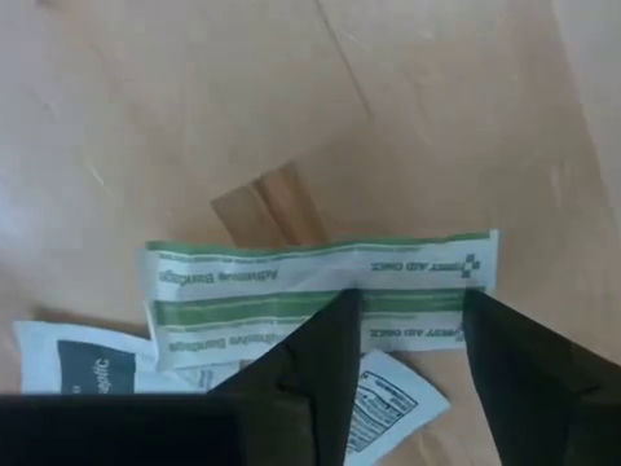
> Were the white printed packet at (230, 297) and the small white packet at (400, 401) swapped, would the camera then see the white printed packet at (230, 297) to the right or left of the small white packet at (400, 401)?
right
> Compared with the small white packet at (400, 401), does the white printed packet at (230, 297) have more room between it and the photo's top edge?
no
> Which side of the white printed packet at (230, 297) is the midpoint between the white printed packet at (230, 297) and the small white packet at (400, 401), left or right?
right
